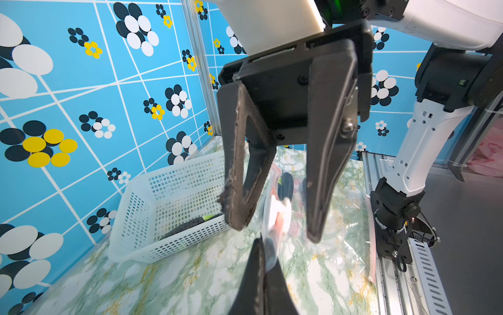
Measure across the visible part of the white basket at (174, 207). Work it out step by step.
Actual span ≈ 25.4 cm
Opposite edges: (155, 170), (180, 250)
Apparent span = sqrt((180 - 155)^2 + (250 - 170)^2) = 84 px
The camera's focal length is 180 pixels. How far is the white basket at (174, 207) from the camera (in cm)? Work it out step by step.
Depth = focal length * actual span / apparent span = 180 * 25.4 / 84 = 54.4 cm
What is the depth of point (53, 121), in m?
0.413
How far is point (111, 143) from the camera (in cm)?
53.2
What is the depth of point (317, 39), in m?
0.101
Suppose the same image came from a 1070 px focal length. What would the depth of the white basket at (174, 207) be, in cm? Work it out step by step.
Depth = focal length * actual span / apparent span = 1070 * 25.4 / 84 = 323.5 cm
